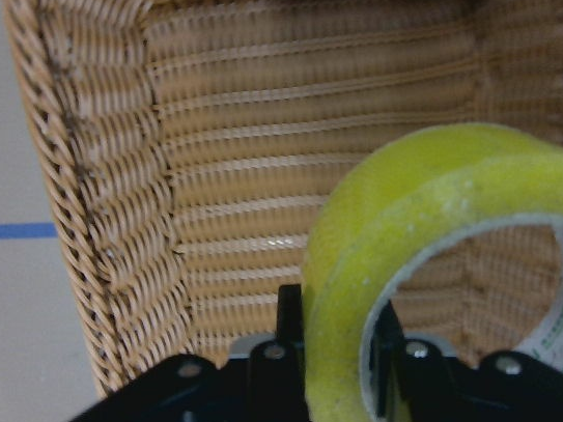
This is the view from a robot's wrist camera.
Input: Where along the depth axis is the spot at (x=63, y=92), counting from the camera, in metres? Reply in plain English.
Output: The spot at (x=63, y=92) appears at a camera distance of 0.214 m.
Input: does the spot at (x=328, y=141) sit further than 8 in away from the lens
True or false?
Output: true
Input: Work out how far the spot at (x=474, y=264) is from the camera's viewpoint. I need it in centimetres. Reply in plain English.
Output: Seen from the camera, the spot at (x=474, y=264) lies at a depth of 27.5 cm.
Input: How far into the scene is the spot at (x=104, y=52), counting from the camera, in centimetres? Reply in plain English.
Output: Relative to the camera, the spot at (x=104, y=52) sits at a depth of 23.2 cm.
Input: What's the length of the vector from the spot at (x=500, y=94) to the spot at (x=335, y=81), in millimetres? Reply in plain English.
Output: Straight-line distance, the spot at (x=500, y=94) to the spot at (x=335, y=81): 83 mm.
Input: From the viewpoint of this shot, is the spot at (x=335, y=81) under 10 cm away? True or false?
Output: false
